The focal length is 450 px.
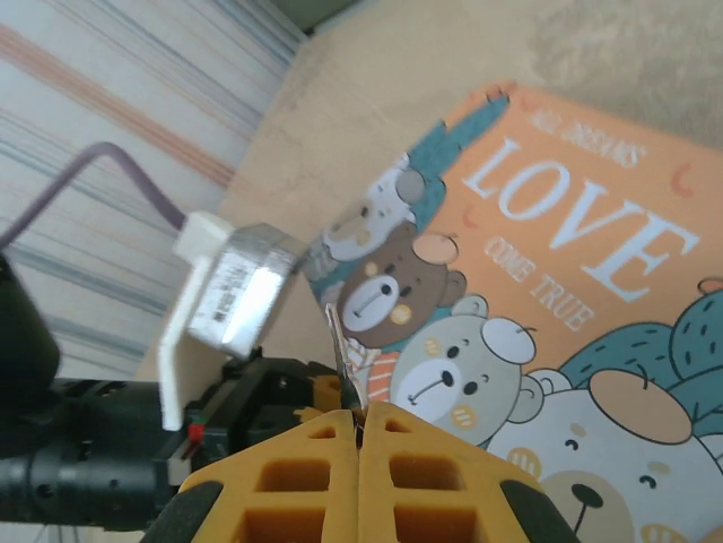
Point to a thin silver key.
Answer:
(341, 346)

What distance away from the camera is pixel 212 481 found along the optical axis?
0.211 ft

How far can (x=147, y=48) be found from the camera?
0.62m

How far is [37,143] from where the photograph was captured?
56.3 cm

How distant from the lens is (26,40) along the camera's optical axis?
543 millimetres

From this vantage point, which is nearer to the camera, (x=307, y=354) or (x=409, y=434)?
(x=409, y=434)

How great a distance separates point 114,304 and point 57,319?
7.2 cm

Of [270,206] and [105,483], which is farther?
[270,206]

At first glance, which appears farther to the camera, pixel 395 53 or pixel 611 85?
pixel 395 53

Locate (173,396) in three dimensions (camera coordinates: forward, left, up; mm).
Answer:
(164, 69, -47)

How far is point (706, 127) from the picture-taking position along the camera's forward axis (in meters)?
0.20

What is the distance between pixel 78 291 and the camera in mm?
610

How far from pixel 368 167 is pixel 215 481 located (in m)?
0.35

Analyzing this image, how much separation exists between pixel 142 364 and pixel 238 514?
0.62m

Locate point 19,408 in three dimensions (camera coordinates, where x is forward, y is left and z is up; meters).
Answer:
(0.160, 0.123, -0.051)

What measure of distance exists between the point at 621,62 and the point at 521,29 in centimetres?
9.9

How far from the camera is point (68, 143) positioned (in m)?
0.58

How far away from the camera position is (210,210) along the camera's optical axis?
2.307 ft
